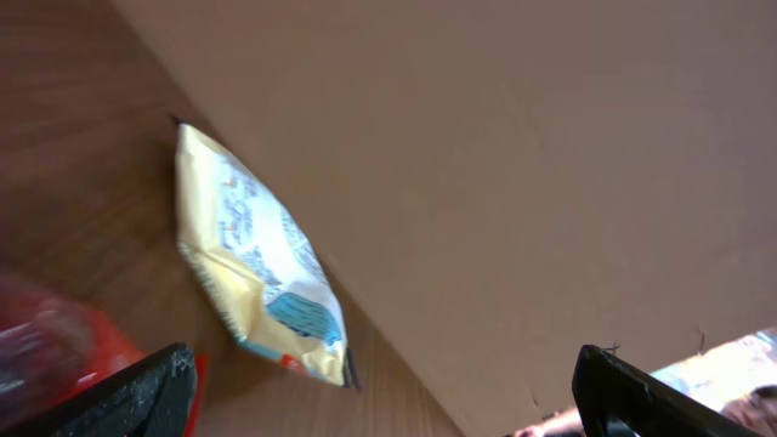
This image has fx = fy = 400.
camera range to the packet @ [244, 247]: 27.6 cm
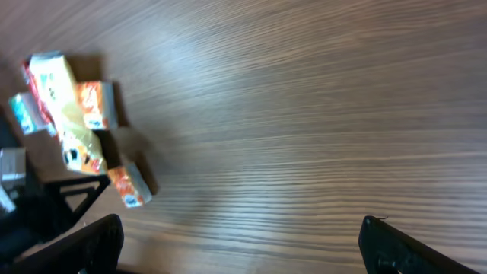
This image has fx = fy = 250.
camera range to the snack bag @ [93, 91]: 37.0 cm
